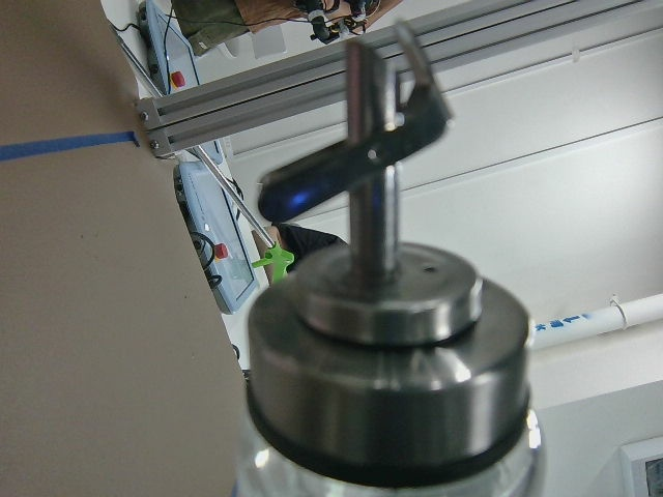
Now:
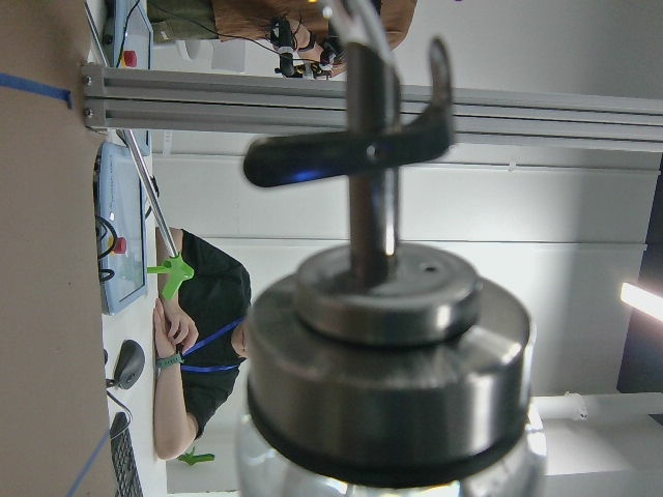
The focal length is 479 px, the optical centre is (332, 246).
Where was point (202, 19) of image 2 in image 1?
[230, 16]
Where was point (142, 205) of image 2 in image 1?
[230, 209]
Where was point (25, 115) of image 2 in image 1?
[103, 165]
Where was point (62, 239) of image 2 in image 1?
[168, 261]
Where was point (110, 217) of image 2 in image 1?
[205, 229]
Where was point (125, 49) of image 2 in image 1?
[171, 71]
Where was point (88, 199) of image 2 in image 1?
[179, 220]
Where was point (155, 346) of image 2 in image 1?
hidden
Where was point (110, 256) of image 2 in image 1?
[215, 262]
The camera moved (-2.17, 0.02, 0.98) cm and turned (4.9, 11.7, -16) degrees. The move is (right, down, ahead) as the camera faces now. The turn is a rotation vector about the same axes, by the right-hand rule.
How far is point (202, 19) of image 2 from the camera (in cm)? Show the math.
Same point in image 1: (230, 16)
Lens distortion: small
Without the rotation = (230, 16) rotated by (-4.9, -11.7, 16) degrees = (194, 21)
Parallax in x = 194 − 202 = -8 px, too small to triangulate
Depth by eye ≈ 152.9 cm
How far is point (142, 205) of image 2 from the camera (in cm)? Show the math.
Same point in image 1: (230, 209)
Lens distortion: small
Without the rotation = (230, 209) rotated by (-4.9, -11.7, 16) degrees = (133, 206)
Parallax in x = 133 − 142 = -9 px, too small to triangulate
Depth by eye ≈ 99.9 cm
